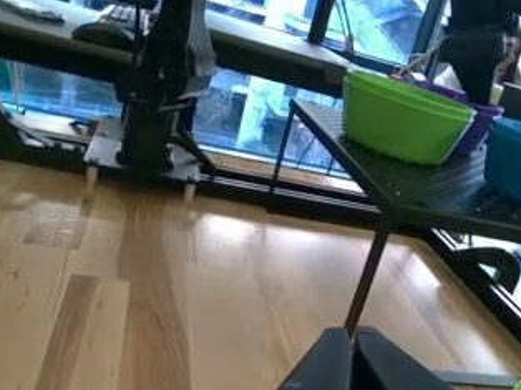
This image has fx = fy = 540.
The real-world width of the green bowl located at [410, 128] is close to 5.2 centimeters.
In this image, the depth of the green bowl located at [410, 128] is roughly 43.9 centimeters.
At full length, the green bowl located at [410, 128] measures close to 10.0 centimeters.
